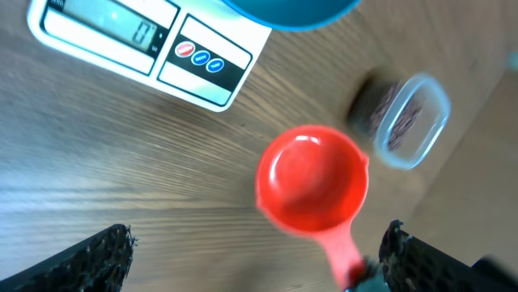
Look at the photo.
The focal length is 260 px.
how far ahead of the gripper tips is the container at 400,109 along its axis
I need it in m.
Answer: Roughly 0.234 m ahead of the tips.
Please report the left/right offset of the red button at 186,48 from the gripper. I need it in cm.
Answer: Just about 5.6 cm to the left.
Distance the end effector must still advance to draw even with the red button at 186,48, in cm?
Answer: 14.5 cm forward.
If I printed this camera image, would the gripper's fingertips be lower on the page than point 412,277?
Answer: No.
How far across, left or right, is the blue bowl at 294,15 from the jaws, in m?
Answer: Close to 0.022 m to the right.
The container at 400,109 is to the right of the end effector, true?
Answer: yes
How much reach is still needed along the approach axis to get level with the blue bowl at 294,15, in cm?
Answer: The blue bowl at 294,15 is 11.3 cm ahead.
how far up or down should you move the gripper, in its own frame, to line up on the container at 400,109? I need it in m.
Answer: The gripper should go 0.027 m down.
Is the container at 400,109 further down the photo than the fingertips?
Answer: No.
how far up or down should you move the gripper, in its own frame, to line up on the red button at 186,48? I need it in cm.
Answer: Move 5.1 cm up.
